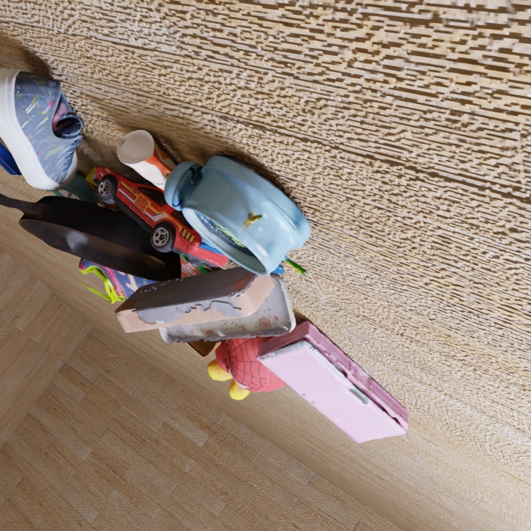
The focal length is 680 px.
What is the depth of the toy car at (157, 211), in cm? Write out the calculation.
Endpoints: (97, 166), (209, 266)
Physical span ≈ 17.3 cm
Span in the image = √((209 - 97)² + (266 - 166)²) = 150 px
Depth = focal length × physical span / span in the image = 680 × 17.3 / 150 = 78.4 cm
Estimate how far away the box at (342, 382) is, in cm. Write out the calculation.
Endpoints: (277, 337), (393, 436)
Physical span ≈ 21.2 cm
Span in the image = √((393 - 277)² + (436 - 337)²) = 153 px
Depth = focal length × physical span / span in the image = 680 × 21.2 / 153 = 94.2 cm
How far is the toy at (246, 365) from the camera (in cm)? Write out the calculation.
Endpoints: (207, 365), (285, 384)
Physical span ≈ 12.5 cm
Span in the image = √((285 - 207)² + (384 - 365)²) = 80 px
Depth = focal length × physical span / span in the image = 680 × 12.5 / 80 = 106.2 cm
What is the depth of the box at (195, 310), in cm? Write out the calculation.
Endpoints: (115, 313), (289, 299)
Physical span ≈ 21.8 cm
Span in the image = √((289 - 115)² + (313 - 299)²) = 175 px
Depth = focal length × physical span / span in the image = 680 × 21.8 / 175 = 84.7 cm
